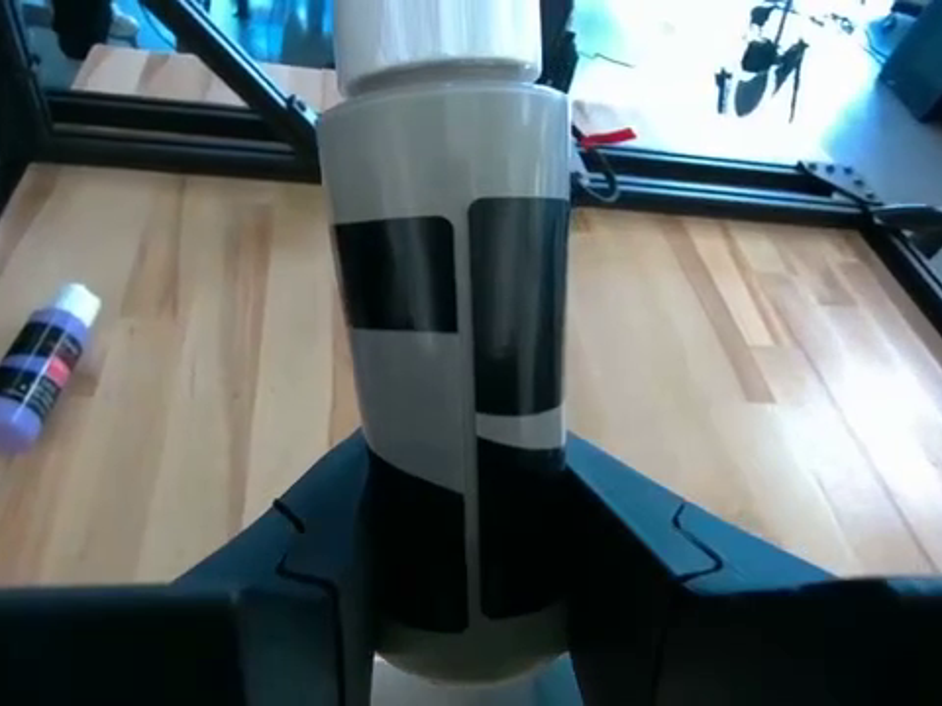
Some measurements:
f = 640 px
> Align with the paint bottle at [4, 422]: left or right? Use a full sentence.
The lateral correction needed for the paint bottle at [4, 422] is to the left.
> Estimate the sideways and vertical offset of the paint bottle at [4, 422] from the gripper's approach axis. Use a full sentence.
Aligning the claw with the paint bottle at [4, 422] in the gripper frame takes 21.2 cm to the left and 8.9 cm down.
